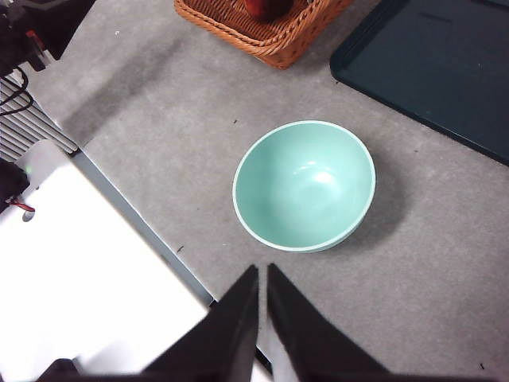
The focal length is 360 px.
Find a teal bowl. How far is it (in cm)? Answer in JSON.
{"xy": [304, 185], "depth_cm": 35.0}
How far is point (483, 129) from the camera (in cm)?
31.9
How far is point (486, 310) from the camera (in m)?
0.267
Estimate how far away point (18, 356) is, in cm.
37.5
